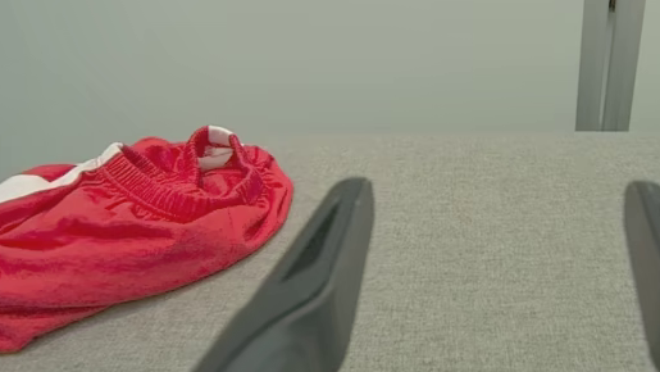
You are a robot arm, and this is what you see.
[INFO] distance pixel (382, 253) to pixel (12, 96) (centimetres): 77.9
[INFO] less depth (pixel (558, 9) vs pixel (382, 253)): pixel (382, 253)
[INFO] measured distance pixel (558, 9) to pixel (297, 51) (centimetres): 34.9
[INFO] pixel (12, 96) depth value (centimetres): 97.7
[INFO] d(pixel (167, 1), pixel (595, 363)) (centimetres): 74.6
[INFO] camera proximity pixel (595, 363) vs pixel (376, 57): pixel (595, 363)
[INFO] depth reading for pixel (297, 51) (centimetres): 85.8
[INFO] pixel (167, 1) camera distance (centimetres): 86.3
